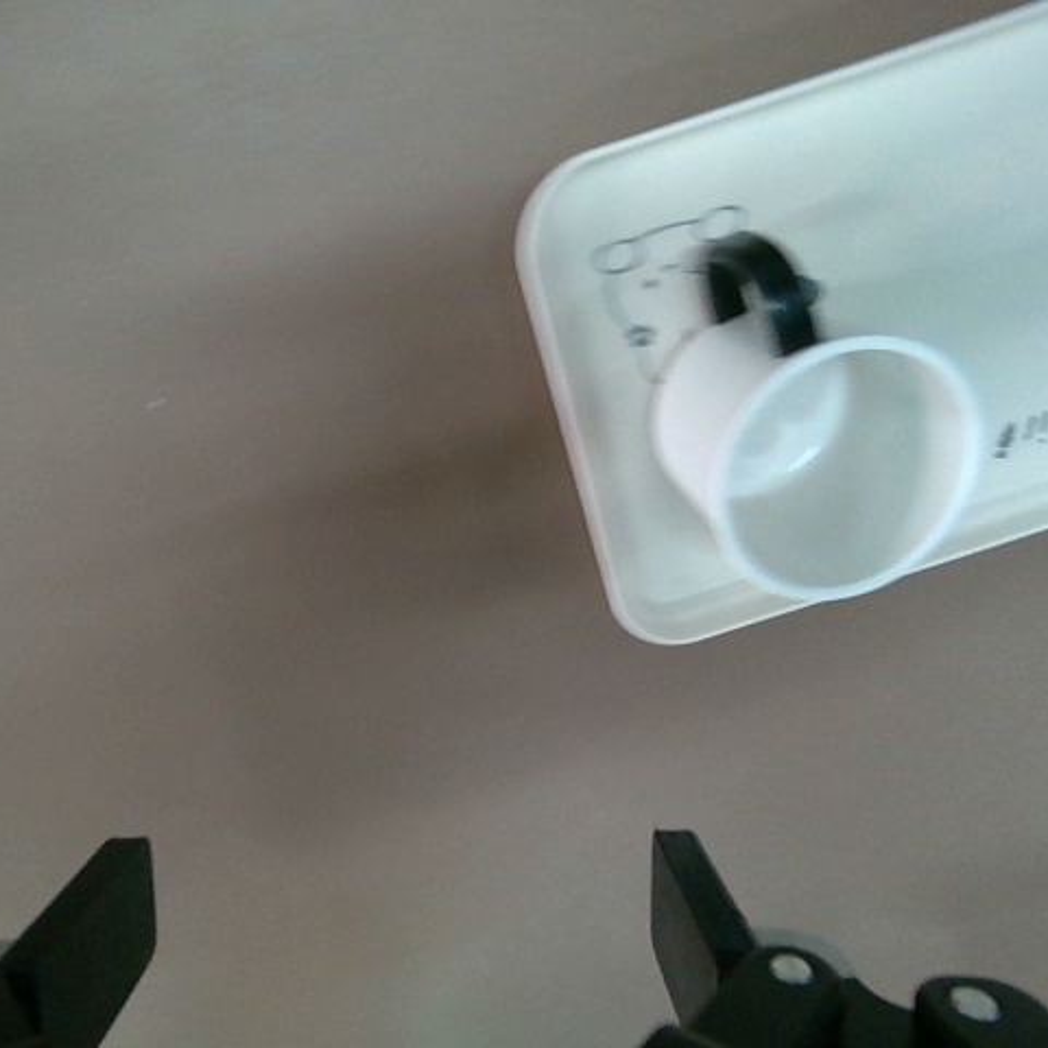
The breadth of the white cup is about 11.9 cm.
